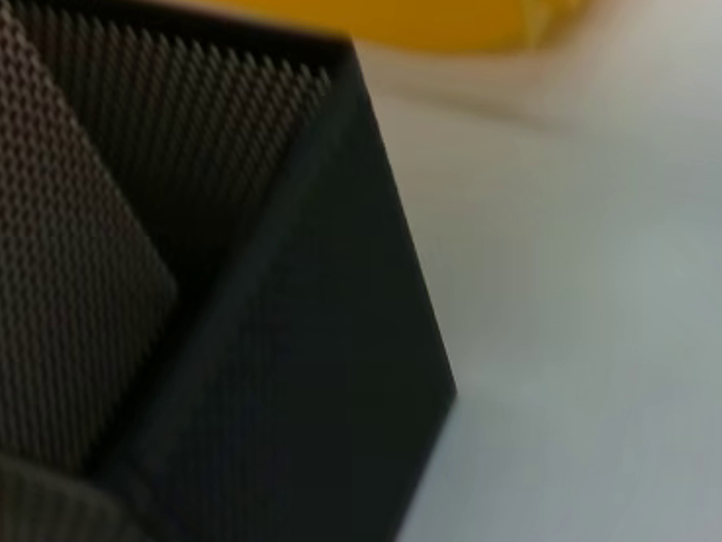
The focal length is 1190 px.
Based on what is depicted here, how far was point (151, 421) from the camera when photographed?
5.65 inches

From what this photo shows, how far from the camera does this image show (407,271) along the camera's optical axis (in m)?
0.208

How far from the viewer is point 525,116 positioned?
0.953ft

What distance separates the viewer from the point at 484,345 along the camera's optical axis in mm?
260

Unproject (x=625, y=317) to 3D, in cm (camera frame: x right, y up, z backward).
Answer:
(5.7, -1.0, -25.6)

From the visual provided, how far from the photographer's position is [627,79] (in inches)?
11.40

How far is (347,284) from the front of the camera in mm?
185

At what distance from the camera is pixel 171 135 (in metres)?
0.213

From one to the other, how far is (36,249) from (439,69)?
12.3cm

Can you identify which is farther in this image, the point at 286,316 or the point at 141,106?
the point at 141,106

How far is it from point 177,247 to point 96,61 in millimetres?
60

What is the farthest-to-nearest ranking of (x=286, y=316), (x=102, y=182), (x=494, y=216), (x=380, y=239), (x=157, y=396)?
(x=494, y=216)
(x=102, y=182)
(x=380, y=239)
(x=286, y=316)
(x=157, y=396)

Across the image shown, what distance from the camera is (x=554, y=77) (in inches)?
11.61

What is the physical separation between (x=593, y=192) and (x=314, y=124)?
12.6 centimetres

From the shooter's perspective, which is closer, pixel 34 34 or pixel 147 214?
pixel 34 34

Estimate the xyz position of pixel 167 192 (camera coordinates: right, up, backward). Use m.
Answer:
(-0.038, 0.015, -0.232)

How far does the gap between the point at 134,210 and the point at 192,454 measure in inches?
4.02

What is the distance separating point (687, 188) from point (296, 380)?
129mm

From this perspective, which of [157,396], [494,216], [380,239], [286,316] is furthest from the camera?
[494,216]

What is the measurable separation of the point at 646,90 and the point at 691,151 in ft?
0.070

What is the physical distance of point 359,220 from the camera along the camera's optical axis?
18.3 cm

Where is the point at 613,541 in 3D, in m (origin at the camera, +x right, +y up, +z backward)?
(0.049, -0.052, -0.232)

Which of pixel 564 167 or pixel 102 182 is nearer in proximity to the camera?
pixel 102 182
